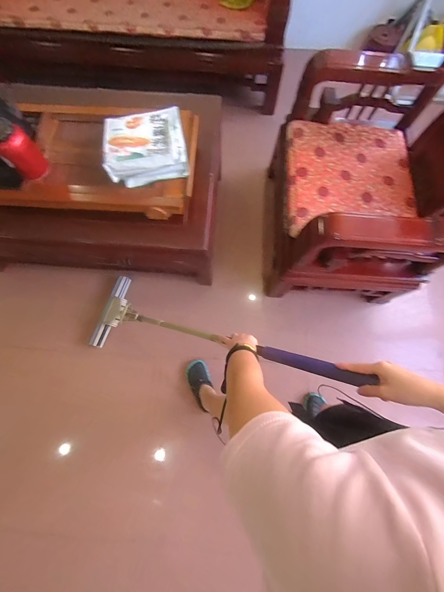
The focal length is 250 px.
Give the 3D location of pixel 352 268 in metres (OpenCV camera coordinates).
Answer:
(0.545, -0.116, 1.034)

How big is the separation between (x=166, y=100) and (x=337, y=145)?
2.676ft

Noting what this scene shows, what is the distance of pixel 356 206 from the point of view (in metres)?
1.04

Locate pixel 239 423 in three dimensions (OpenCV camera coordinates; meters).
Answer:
(0.020, 0.145, 0.282)

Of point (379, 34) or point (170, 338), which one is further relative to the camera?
point (379, 34)

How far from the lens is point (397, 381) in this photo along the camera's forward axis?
0.40 m

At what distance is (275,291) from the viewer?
134.5cm

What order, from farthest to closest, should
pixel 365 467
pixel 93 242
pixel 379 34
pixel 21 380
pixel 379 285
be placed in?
pixel 379 34 → pixel 21 380 → pixel 379 285 → pixel 93 242 → pixel 365 467

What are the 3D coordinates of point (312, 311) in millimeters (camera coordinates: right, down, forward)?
(892, 150, 2439)

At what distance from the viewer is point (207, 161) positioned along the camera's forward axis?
1.39 meters

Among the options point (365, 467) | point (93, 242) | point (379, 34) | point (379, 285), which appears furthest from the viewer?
point (379, 34)

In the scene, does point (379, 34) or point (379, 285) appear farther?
point (379, 34)

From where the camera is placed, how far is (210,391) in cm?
110.6

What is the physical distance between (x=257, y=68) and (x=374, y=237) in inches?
51.22

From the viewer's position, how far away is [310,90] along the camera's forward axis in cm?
106.8

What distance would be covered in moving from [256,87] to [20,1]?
129.8 centimetres

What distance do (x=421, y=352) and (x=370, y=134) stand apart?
6.238 ft

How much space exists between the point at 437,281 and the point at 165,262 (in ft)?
7.47

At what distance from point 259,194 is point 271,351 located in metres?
1.29

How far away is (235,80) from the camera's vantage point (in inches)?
58.04

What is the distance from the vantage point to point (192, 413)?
4.182ft

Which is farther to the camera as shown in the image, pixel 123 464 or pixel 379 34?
pixel 379 34

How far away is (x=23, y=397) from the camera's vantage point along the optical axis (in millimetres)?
1247
